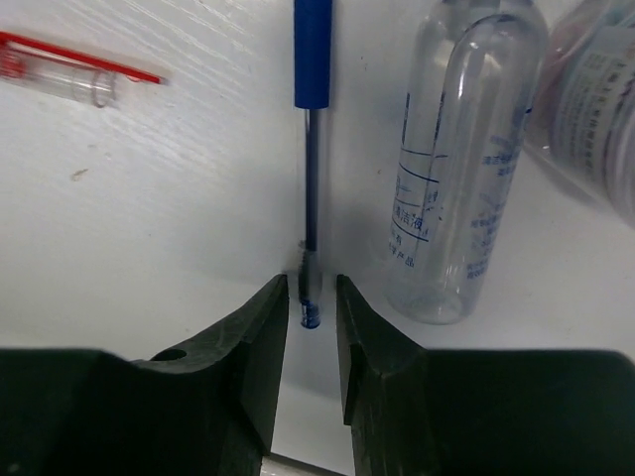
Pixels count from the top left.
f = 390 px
Of the two, the point at (84, 31) and the point at (110, 279), the farther is the point at (110, 279).
